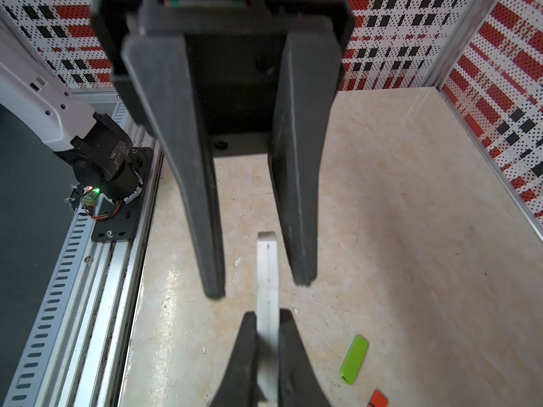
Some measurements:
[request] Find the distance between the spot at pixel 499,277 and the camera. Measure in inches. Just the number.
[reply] 15.4
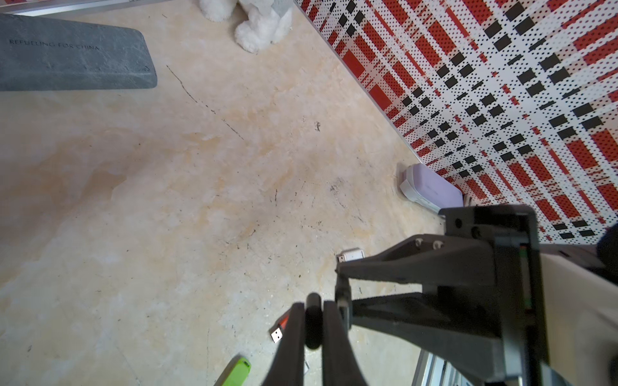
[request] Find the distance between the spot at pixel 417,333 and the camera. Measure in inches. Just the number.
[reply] 4.7
